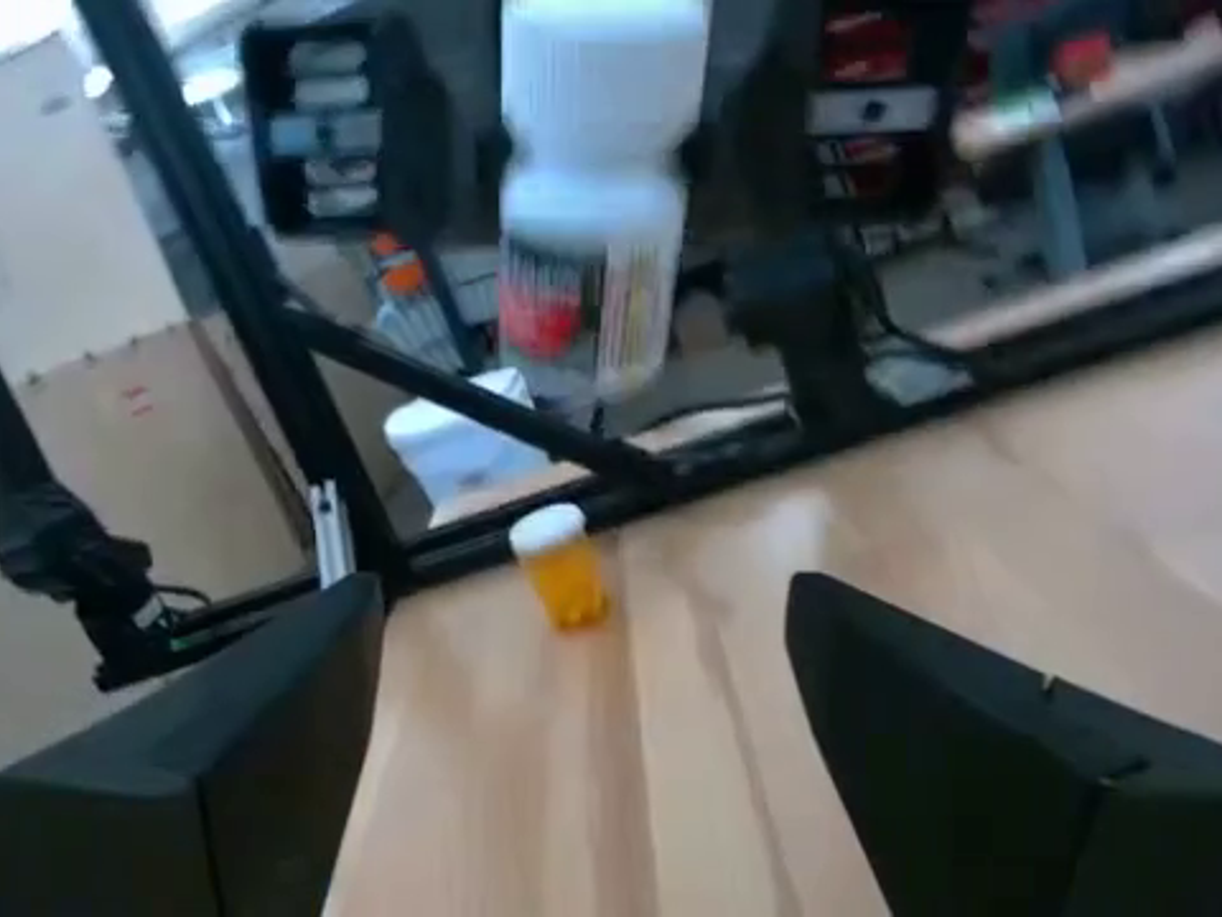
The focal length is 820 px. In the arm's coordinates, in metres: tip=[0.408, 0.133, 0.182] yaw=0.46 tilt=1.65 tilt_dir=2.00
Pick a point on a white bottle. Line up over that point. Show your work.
White bottle: at (604, 59)
Spot straight below the gripper: below the image
Offset right in the image ≈ 0.038 m
Offset up in the image ≈ 0.063 m
Image right, in the arm's axes = (cos(yaw), sin(yaw)) = (cos(0.46), sin(0.46)) = (0.896, 0.444)
Image up, in the arm's axes = (-sin(yaw), cos(yaw)) = (-0.444, 0.896)
Move = offset right * image right + offset up * image up = 0.038 * (0.896, 0.444) + 0.063 * (-0.444, 0.896) = (0.006, 0.073) m
Target = tip + move = (0.408, 0.133) + (0.006, 0.073) = (0.414, 0.206) m
Length of the move = sqrt(0.006^2 + 0.073^2) = 0.073 m
Lined up to begin with (within 0.02 m)? 0.073 >= 0.02, so no
